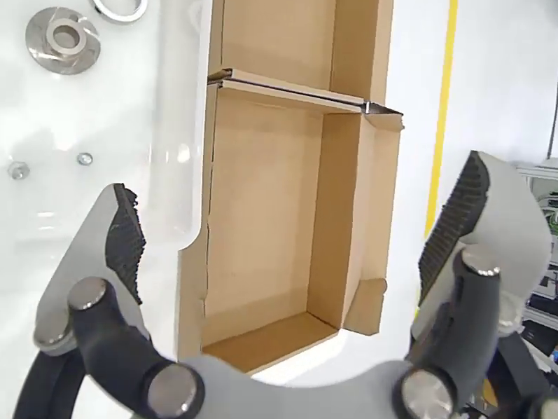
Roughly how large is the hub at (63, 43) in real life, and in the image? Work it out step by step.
True size ≈ 5.8 cm
Edge pixels: (63, 7), (63, 74)
Apparent size = 74 - 7 = 67 px
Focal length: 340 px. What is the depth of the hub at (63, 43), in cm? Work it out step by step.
Distance = focal length · true size / apparent size = 340 · 5.8 / 67 = 29.4 cm
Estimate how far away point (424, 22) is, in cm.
181.1
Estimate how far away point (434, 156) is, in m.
2.020
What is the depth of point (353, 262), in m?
0.501
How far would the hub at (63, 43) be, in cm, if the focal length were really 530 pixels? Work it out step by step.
Distance = focal length · true size / apparent size = 530 · 5.8 / 67 = 45.9 cm
